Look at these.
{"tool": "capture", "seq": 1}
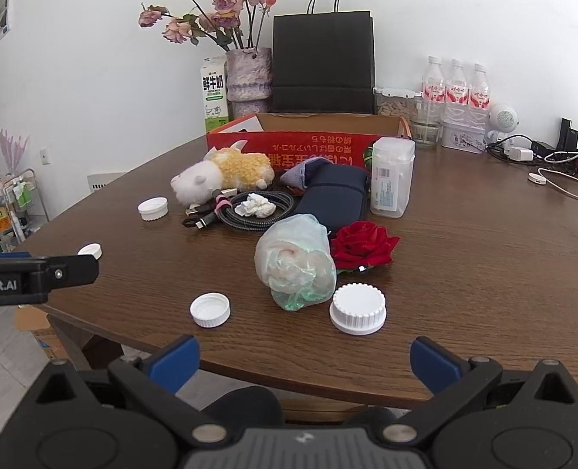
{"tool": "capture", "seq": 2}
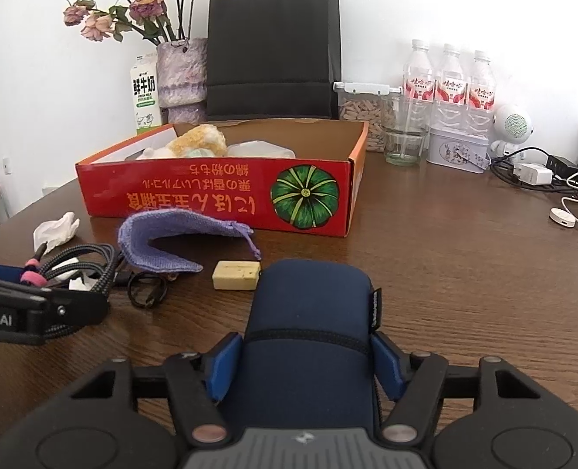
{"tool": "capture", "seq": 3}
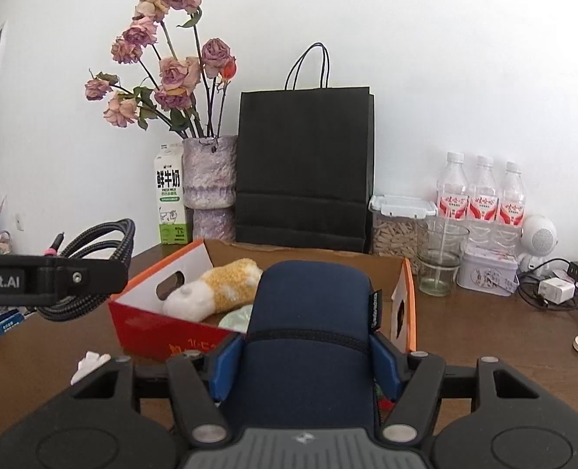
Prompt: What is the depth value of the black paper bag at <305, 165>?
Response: About 0.565 m.

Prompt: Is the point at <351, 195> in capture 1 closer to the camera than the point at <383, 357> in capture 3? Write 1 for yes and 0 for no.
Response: 0

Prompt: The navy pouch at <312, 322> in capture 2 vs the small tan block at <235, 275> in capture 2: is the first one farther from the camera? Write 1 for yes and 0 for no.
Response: 0

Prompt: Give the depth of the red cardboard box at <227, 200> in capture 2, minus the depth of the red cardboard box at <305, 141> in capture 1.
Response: -0.181 m.

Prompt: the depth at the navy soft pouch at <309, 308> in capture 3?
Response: About 0.134 m.

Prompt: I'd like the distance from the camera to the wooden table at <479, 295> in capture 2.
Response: About 0.207 m.

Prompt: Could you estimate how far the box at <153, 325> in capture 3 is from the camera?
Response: About 0.305 m.

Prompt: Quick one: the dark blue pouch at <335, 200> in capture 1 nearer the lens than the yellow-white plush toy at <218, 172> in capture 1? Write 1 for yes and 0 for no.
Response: 1

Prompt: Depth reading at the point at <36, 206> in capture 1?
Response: About 1.526 m.

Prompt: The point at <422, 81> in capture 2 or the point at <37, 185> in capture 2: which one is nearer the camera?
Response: The point at <422, 81> in capture 2.

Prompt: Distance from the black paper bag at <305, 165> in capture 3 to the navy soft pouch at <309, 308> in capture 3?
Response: About 0.458 m.

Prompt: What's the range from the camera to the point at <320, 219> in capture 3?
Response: About 0.578 m.

